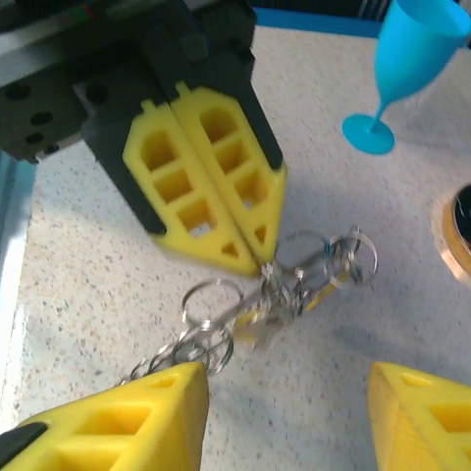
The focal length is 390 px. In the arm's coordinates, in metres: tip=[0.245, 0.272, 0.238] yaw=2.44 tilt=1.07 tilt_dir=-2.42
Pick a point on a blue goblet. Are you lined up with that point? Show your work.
Blue goblet: at (423, 31)
Going straight down, the gripper lands at: (211, 457)
Offset right in the picture: about 0.149 m
Offset up in the picture: about 0.333 m
Picture right, in the arm's axes = (cos(yaw), sin(yaw)) = (cos(2.44), sin(2.44)) = (-0.764, 0.645)
Picture up, in the arm's axes = (-sin(yaw), cos(yaw)) = (-0.645, -0.764)
Move = offset right * picture right + offset up * picture up = 0.149 * (-0.764, 0.645) + 0.333 * (-0.645, -0.764) = (-0.329, -0.158) m
New position = tip + move = (0.245, 0.272) + (-0.329, -0.158) = (-0.084, 0.114) m
Length of the move = sqrt((-0.329)^2 + (-0.158)^2) = 0.365 m
Lined up (within 0.02 m)? 0.365 >= 0.02, so no
